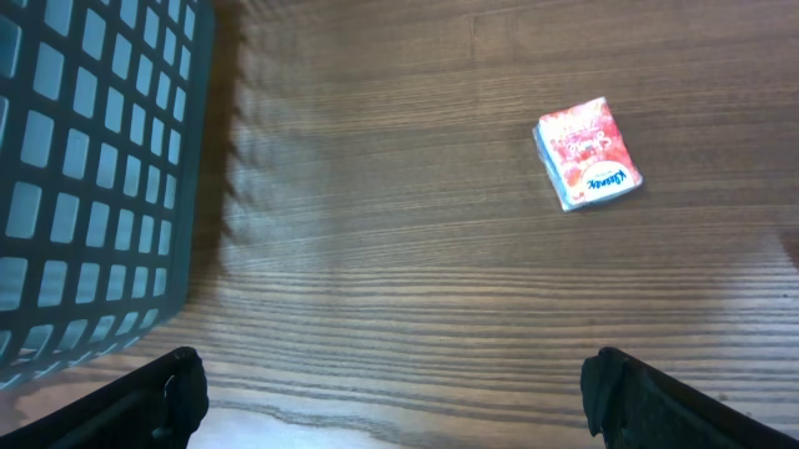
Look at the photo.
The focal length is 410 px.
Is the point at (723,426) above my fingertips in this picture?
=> No.
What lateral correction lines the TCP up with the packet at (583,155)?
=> Estimate: 5.4 inches to the right.
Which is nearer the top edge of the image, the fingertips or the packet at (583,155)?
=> The packet at (583,155) is nearer the top of the image than the fingertips.
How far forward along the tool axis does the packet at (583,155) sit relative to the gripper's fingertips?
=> Looks like 8.8 inches.
